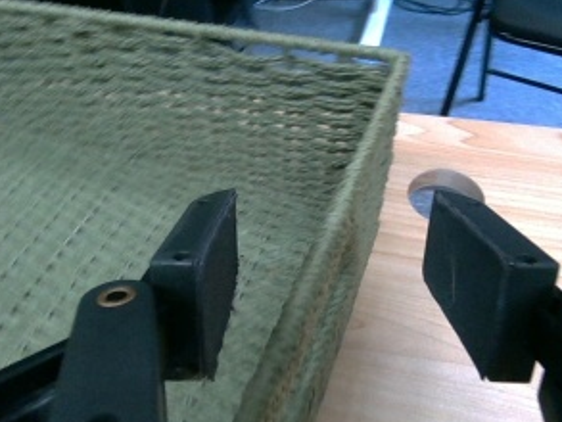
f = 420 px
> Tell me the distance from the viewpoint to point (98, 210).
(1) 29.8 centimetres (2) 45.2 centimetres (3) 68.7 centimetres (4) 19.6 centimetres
1
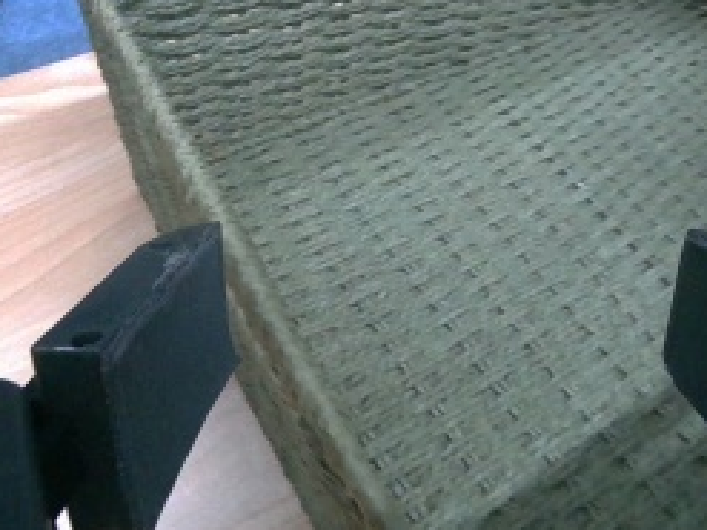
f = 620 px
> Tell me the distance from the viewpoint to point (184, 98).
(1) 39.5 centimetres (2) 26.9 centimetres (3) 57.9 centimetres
2
